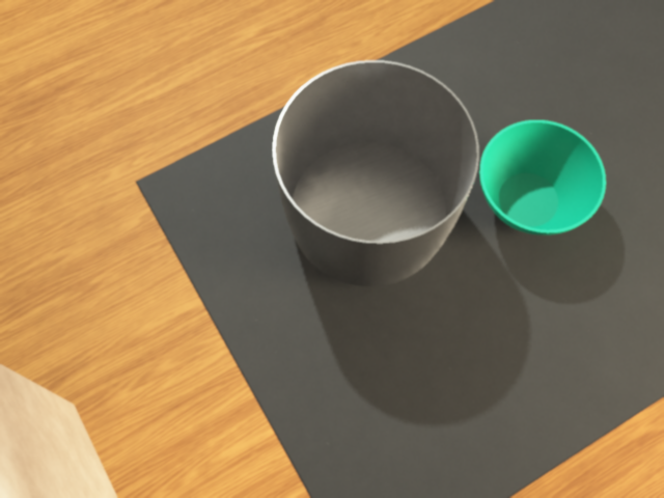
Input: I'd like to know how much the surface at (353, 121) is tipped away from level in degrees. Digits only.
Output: 85
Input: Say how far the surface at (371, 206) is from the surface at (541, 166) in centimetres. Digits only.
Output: 20.0
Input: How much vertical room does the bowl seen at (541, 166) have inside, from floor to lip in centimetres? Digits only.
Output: 6.3
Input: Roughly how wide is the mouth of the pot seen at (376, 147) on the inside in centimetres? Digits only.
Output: 19.3
